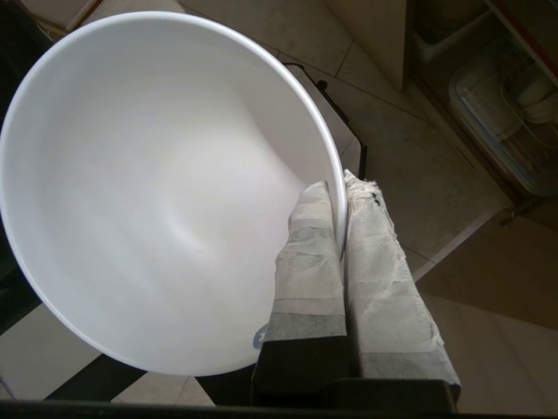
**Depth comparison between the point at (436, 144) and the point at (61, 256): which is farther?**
point at (436, 144)

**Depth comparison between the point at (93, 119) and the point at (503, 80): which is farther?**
point at (503, 80)

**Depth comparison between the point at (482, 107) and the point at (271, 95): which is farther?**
point at (482, 107)

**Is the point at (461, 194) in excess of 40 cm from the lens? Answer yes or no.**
Yes

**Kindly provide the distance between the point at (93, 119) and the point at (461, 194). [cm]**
102.7

